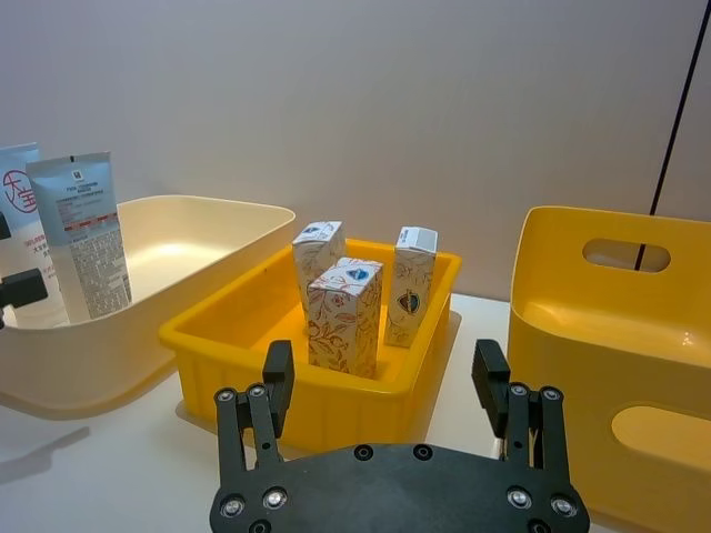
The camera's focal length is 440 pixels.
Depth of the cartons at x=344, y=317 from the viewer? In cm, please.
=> 29.4 cm
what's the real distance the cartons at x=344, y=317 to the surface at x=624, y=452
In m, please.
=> 0.174 m
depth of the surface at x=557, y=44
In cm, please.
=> 40.8 cm
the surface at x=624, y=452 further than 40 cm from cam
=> No
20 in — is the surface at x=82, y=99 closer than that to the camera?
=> No
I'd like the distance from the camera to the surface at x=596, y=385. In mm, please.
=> 212 mm
